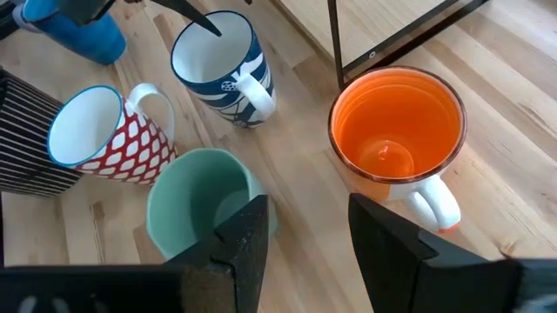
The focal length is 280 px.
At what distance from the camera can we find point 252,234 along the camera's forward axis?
7.3cm

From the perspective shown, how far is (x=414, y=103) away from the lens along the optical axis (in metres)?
0.21

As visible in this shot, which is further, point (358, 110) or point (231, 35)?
point (231, 35)

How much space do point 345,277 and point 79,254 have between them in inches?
12.39

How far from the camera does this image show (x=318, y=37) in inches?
11.95

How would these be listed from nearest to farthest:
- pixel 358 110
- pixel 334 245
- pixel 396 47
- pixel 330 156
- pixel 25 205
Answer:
pixel 358 110
pixel 334 245
pixel 330 156
pixel 396 47
pixel 25 205

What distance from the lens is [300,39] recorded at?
1.206ft

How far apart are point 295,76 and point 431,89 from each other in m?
0.19

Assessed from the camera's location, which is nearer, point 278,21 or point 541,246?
point 541,246

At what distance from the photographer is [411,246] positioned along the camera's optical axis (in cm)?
6.5

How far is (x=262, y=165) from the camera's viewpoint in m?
0.32

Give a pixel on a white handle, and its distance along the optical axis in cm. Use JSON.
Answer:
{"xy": [440, 202], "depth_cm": 18.1}

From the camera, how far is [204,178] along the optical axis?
10.28 inches

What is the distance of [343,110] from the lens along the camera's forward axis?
20.3 centimetres

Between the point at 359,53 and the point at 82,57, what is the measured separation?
0.47m

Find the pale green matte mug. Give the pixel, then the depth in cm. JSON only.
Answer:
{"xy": [196, 204], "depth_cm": 27.0}

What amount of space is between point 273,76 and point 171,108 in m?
0.13

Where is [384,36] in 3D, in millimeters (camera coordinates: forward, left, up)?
(280, -100, 121)

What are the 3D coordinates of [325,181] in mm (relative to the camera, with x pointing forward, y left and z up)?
(293, -42, -25)
